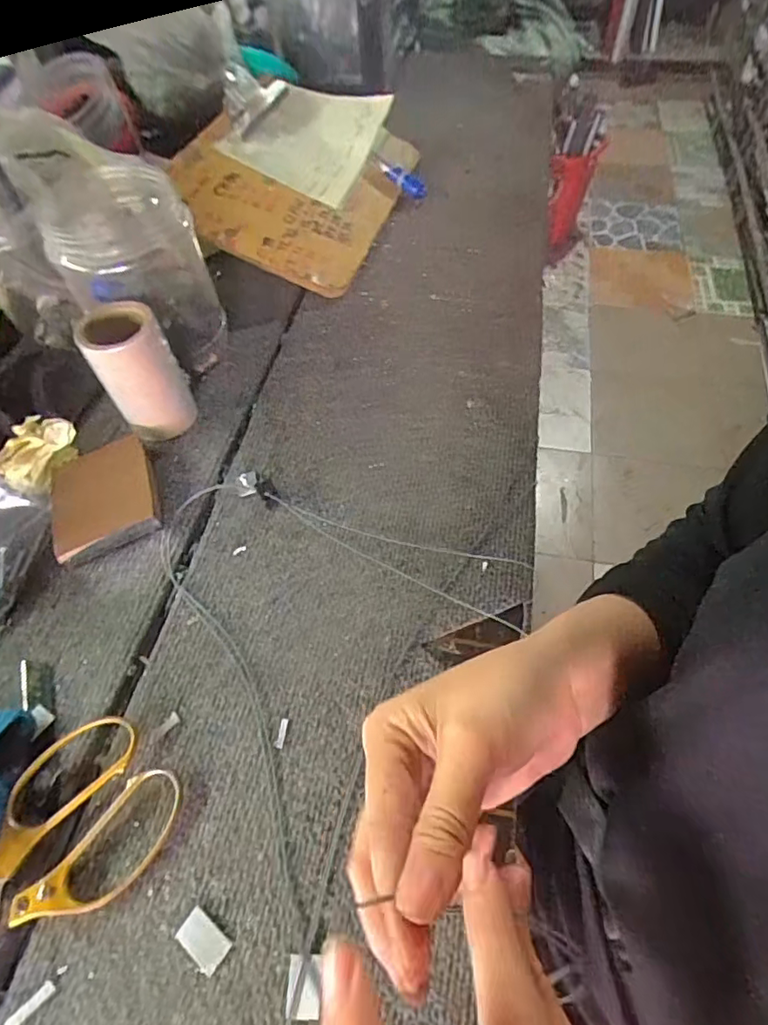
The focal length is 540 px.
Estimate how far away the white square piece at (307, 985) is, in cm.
27.9
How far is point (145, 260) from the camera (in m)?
0.429
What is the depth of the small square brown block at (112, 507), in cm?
43.6
